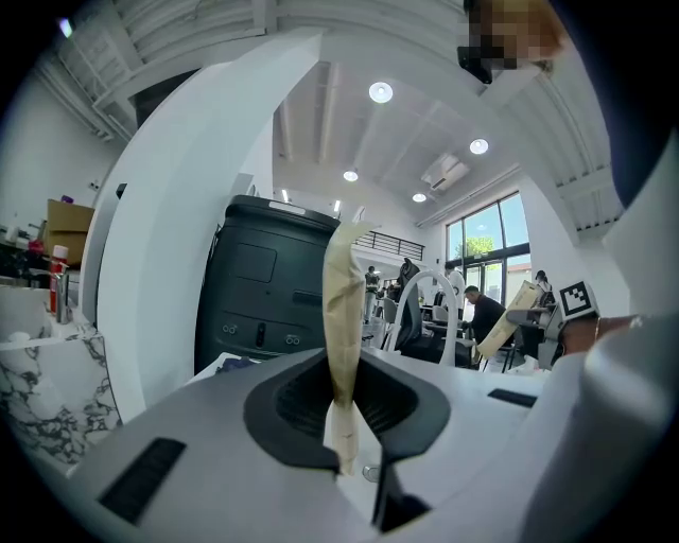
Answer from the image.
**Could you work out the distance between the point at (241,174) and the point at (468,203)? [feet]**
approx 20.9 ft

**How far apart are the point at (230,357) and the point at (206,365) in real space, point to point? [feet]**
Somewhere around 0.7 ft.

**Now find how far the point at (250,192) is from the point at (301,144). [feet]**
Estimated: 15.7 ft.

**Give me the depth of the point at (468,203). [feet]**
Depth: 14.5 ft.

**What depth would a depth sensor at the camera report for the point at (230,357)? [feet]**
The point at (230,357) sits about 1.2 ft away.

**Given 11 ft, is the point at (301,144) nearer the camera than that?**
nope

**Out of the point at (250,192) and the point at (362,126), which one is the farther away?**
The point at (362,126) is further.

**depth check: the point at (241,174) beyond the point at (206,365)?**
yep

